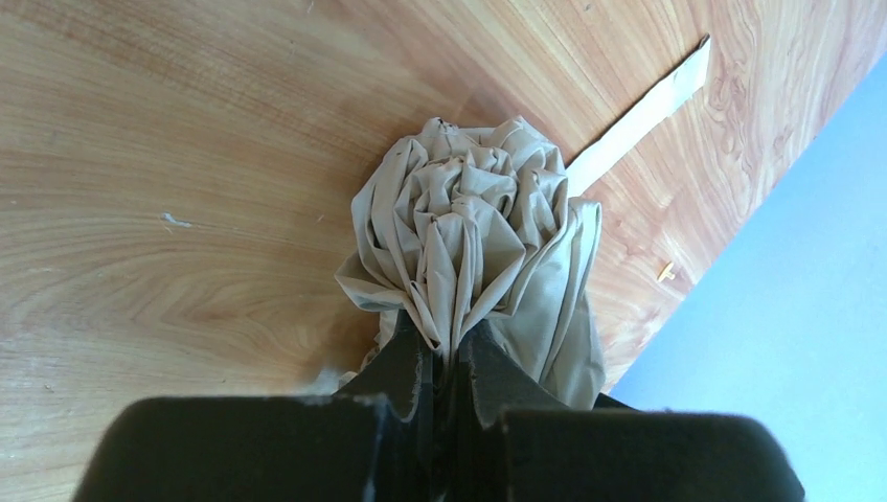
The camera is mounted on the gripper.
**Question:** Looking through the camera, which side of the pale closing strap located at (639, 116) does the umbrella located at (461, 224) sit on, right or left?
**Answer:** left

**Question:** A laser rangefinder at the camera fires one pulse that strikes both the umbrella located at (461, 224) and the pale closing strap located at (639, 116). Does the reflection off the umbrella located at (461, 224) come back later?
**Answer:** no

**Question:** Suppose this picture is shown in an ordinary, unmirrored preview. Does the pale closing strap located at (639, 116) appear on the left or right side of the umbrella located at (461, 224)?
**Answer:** right

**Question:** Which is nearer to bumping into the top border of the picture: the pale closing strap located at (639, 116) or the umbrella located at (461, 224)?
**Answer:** the pale closing strap

